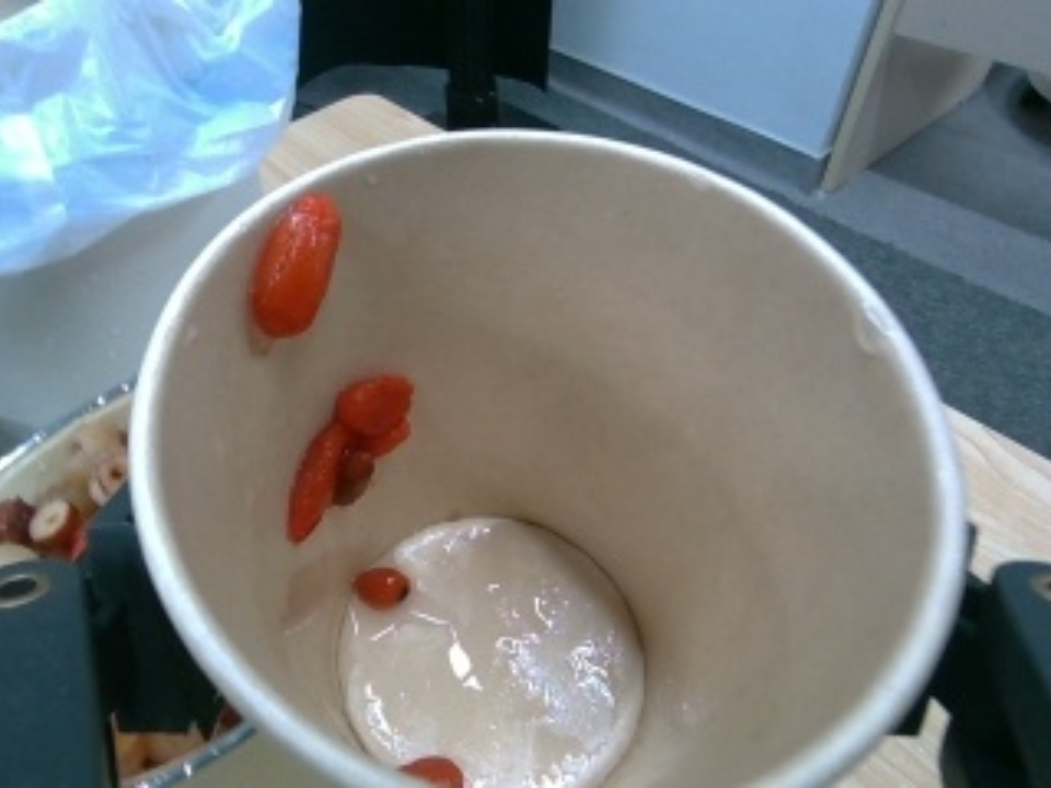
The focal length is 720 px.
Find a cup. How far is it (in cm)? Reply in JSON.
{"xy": [651, 329], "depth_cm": 11.0}
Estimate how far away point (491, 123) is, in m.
1.667
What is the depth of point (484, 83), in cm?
160.8
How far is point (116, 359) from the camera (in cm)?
31.5
